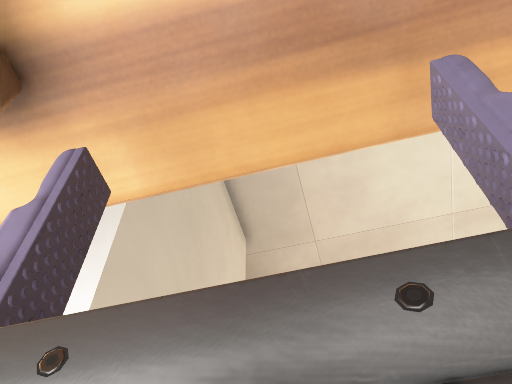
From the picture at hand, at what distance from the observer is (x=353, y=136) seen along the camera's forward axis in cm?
18.7

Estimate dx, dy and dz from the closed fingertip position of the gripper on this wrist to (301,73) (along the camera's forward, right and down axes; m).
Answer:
(0.020, 0.017, -0.024)

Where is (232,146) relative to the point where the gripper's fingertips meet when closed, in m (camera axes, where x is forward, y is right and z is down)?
(0.038, -0.010, 0.001)

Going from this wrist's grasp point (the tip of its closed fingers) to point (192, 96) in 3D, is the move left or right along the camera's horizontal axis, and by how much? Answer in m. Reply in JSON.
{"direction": "left", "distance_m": 0.024}

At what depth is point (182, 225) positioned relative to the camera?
83.1 centimetres

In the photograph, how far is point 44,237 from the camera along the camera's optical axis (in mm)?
121

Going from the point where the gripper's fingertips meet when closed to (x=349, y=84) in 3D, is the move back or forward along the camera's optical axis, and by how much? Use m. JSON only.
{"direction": "forward", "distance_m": 0.022}

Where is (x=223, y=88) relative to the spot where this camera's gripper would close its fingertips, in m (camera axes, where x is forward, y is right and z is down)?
(0.023, -0.012, -0.019)

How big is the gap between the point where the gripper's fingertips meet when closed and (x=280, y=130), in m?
0.035

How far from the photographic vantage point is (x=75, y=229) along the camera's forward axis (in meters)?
0.135

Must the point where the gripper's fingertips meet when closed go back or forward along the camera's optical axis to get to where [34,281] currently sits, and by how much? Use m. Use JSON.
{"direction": "back", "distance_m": 0.039}

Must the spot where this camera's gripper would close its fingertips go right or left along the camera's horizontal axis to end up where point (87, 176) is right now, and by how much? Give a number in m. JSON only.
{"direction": "left", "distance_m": 0.055}

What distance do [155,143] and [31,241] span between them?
0.080 m

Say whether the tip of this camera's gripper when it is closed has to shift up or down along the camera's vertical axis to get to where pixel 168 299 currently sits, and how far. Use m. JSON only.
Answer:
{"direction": "down", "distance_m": 0.036}

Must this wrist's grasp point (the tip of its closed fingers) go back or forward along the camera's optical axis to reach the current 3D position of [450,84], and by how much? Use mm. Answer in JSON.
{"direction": "back", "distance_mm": 28}

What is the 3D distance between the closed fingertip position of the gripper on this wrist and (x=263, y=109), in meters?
0.031

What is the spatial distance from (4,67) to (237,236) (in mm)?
1131

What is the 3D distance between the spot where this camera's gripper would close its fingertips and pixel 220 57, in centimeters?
3.5

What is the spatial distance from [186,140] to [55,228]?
0.074m

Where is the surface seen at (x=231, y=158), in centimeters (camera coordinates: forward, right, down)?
(19.3, -1.0, -1.4)
